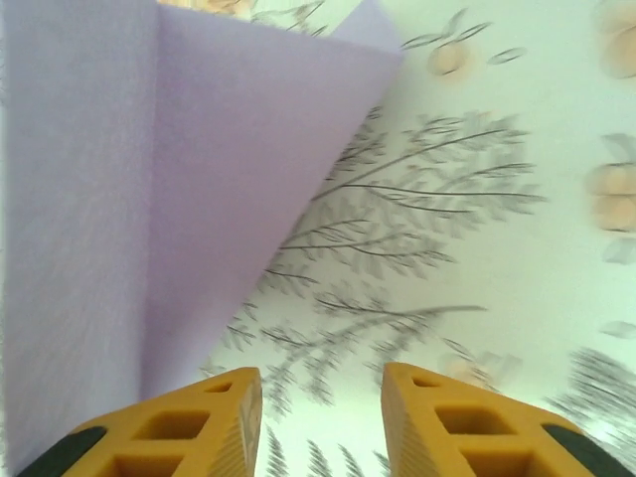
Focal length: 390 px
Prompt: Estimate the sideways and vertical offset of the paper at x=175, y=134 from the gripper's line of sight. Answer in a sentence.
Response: You'd go 2 inches to the left and 2 inches up.

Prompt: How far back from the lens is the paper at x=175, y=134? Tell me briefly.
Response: Estimated at 5 inches.

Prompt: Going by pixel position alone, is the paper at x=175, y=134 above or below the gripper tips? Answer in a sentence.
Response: The paper at x=175, y=134 appears above the gripper tips in the frame.

